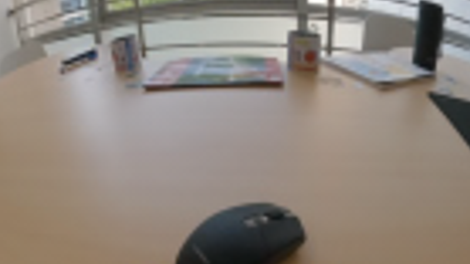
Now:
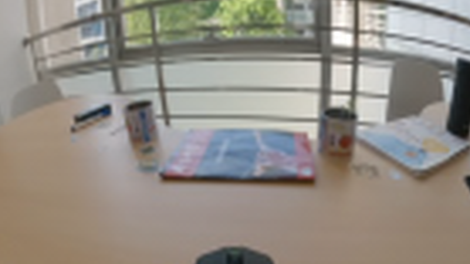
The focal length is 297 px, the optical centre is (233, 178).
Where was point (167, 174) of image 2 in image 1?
[149, 84]
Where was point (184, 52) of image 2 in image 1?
[164, 12]
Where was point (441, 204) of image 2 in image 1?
[403, 107]
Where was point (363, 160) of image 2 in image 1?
[329, 75]
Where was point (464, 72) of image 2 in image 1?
[427, 11]
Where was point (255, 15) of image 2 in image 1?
out of view
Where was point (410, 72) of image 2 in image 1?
[384, 28]
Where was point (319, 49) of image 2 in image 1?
[296, 6]
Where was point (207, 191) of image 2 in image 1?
[185, 94]
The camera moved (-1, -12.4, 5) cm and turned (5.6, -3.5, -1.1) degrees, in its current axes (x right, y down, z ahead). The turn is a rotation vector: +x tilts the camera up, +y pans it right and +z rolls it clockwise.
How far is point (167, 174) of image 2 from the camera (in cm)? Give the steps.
Same point in image 1: (149, 84)
Lens distortion: too large to triangulate
Depth: about 53.5 cm
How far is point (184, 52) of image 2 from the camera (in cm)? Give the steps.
Same point in image 1: (164, 12)
Lens distortion: too large to triangulate
Depth: about 188.4 cm
